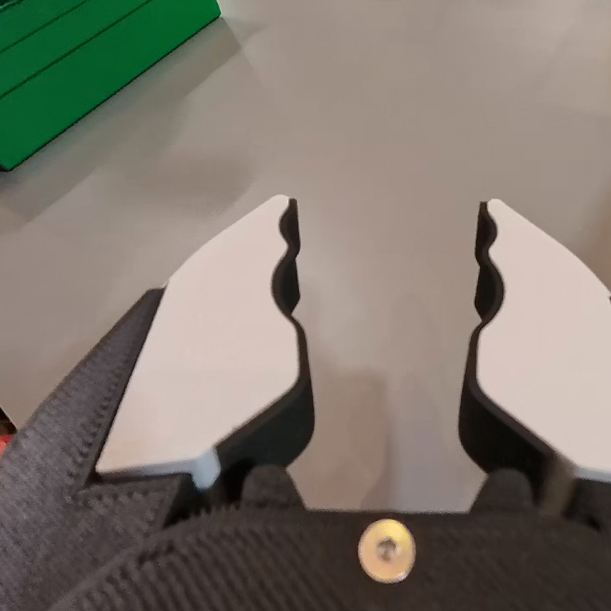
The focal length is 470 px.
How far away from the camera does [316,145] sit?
0.312 m

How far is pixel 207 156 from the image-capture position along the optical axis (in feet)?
1.139

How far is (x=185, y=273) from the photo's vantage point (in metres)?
0.103

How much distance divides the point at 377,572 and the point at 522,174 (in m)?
0.234

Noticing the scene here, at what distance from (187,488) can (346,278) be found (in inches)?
7.13

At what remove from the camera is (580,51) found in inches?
10.65

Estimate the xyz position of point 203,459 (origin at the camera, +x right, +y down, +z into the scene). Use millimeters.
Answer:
(-13, 19, 71)

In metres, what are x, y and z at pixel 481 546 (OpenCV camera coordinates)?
(0.020, 0.026, 0.053)

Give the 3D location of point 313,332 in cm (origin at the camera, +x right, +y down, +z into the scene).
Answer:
(0.6, 1.0, 23.3)

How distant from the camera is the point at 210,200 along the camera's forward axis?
12.48 inches

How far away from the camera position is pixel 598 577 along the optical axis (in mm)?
49

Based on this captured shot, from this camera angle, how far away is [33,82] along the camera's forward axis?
1.320 feet

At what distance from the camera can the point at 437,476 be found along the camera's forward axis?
0.180m

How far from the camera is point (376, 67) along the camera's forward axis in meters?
0.340
